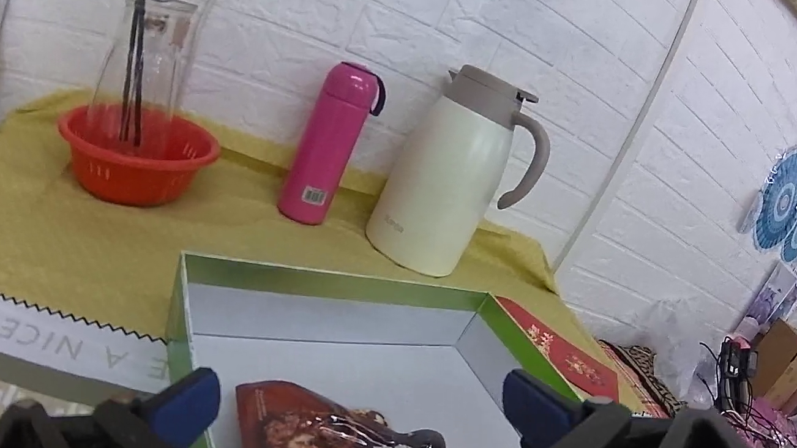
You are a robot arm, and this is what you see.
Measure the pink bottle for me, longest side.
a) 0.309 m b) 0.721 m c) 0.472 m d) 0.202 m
d) 0.202 m
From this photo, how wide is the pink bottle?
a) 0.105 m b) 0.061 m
b) 0.061 m
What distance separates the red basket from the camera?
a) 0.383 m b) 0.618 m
a) 0.383 m
